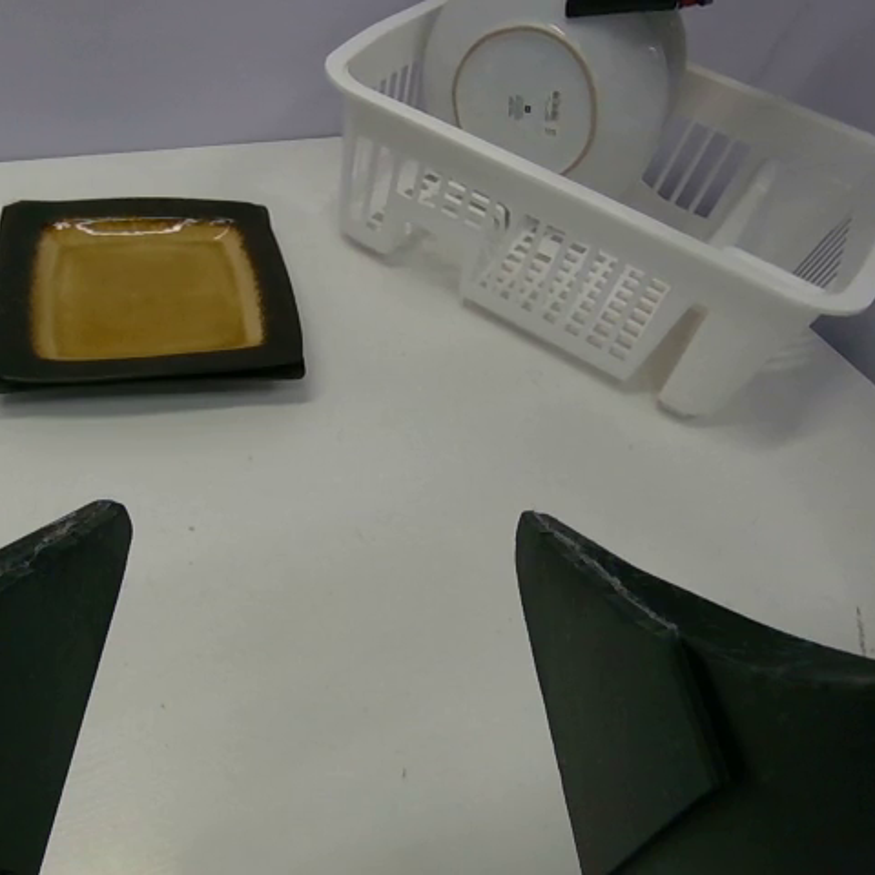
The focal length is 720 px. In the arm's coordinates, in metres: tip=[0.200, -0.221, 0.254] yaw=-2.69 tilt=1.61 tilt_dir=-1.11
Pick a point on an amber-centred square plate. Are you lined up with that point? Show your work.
Amber-centred square plate: at (133, 287)
Spot straight below the gripper: (230, 822)
Error right in the image ≈ -0.110 m
Error up in the image ≈ 0.341 m
Image right, in the arm's axes = (cos(yaw), sin(yaw)) = (cos(-2.69), sin(-2.69)) = (-0.900, -0.436)
Image up, in the arm's axes = (-sin(yaw), cos(yaw)) = (0.436, -0.900)
Move = error right × image right + error up × image up = -0.110 × (-0.900, -0.436) + 0.341 × (0.436, -0.900) = (0.248, -0.259) m
New position = tip + move = (0.200, -0.221) + (0.248, -0.259) = (0.448, -0.480) m
Length of the move = √(0.248² + (-0.259)²) = 0.359 m
Lined up (within 0.02 m)? 0.359 ≥ 0.02, so no
